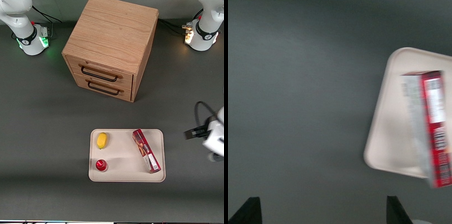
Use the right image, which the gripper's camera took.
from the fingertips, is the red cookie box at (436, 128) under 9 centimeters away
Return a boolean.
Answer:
False
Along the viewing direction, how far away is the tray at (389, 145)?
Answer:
The depth is 48.3 centimeters.
